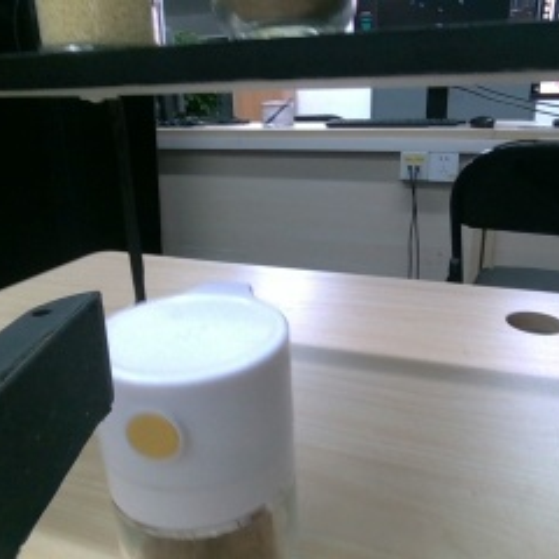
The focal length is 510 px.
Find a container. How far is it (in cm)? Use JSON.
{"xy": [82, 24], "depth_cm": 21.6}
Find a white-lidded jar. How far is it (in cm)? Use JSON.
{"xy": [196, 432], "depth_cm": 12.9}
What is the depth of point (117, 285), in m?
0.571
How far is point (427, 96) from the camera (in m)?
1.852
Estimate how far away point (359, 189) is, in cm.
157.9
